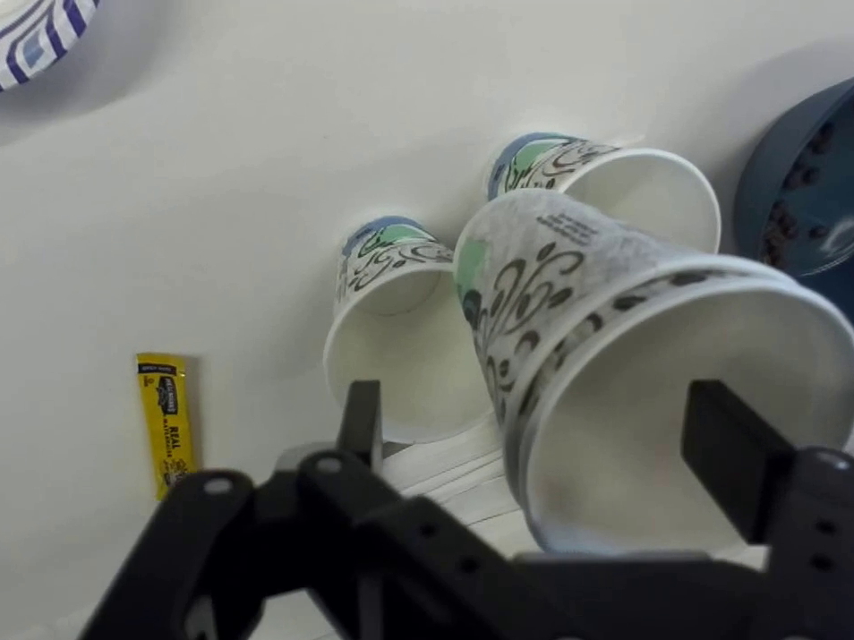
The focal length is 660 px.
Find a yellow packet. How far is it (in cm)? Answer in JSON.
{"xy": [166, 421], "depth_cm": 38.8}
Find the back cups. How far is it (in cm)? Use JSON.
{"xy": [413, 349], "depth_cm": 37.1}
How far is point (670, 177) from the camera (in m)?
0.263
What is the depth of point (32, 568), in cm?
42.6
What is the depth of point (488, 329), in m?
0.197
